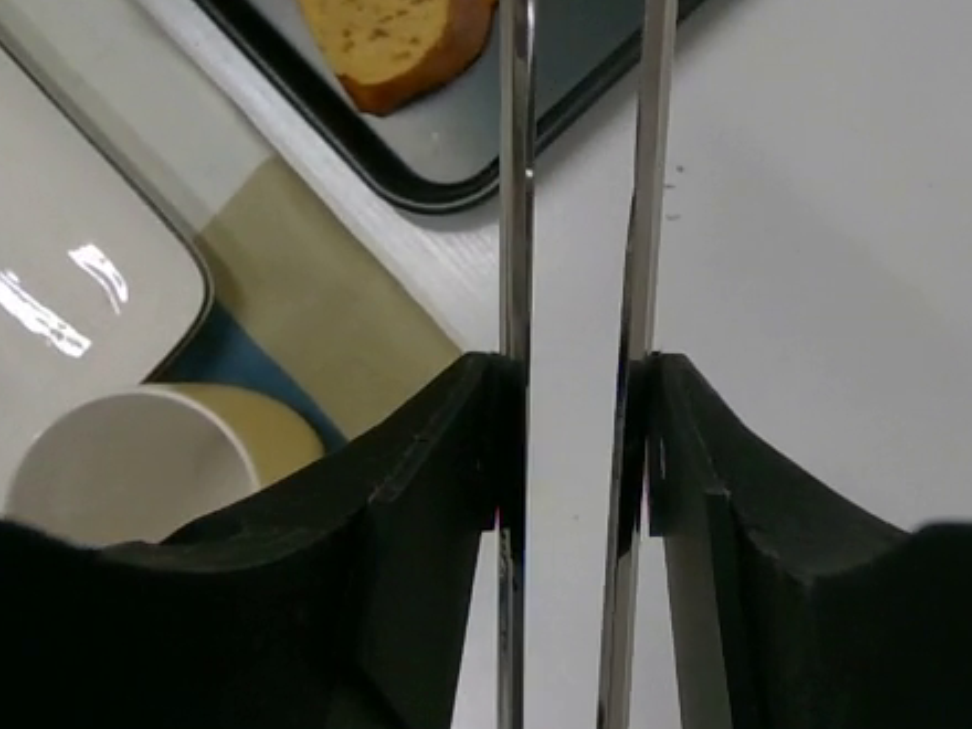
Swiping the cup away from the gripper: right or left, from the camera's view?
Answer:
left
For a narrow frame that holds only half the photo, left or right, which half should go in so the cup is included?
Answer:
left
